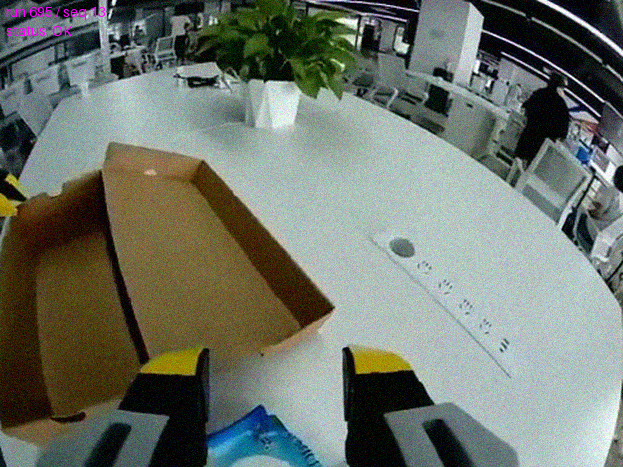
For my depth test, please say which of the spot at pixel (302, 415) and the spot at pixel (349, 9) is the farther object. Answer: spot at pixel (349, 9)
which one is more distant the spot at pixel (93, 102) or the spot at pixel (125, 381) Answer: spot at pixel (93, 102)
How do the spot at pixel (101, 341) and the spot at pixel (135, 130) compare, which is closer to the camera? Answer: spot at pixel (101, 341)
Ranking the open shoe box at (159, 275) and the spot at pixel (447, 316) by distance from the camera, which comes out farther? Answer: spot at pixel (447, 316)
